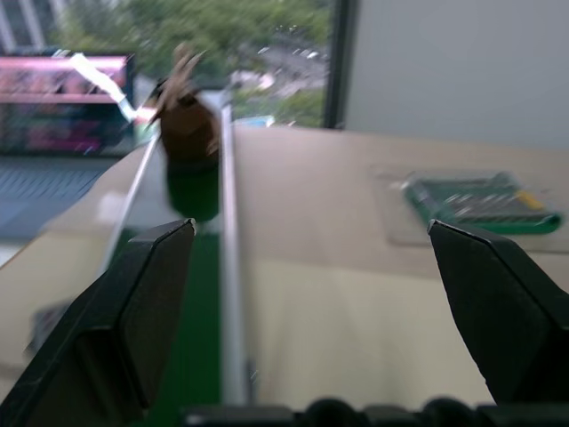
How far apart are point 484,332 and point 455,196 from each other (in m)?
0.384

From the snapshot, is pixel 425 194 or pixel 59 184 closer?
pixel 425 194

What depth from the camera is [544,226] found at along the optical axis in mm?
378

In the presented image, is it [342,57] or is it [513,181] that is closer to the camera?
[513,181]

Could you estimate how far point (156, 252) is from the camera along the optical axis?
2.94 inches

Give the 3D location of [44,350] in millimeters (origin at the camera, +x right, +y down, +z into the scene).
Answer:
(-39, 22, 56)

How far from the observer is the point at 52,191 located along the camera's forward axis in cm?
60.3

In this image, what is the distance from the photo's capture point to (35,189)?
61.3 cm

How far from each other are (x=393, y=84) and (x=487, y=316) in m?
0.817

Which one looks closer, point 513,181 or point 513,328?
point 513,328

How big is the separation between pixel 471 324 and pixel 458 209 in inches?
13.97

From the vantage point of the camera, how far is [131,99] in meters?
0.673

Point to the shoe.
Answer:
[187, 129]

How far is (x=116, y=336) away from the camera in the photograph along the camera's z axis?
0.194 ft

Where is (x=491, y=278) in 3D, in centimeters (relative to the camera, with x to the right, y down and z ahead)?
(4.5, 1.4, 7.6)

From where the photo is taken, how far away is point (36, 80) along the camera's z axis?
68.2cm

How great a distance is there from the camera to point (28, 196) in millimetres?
587

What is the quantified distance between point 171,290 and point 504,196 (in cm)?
44.9
